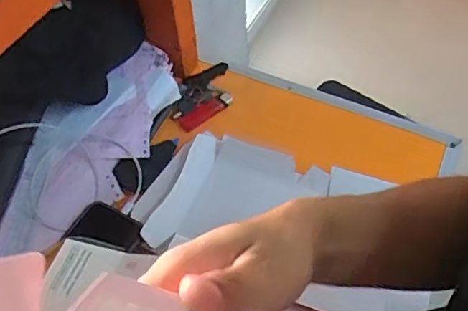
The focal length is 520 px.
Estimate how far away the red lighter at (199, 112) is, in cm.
72.3
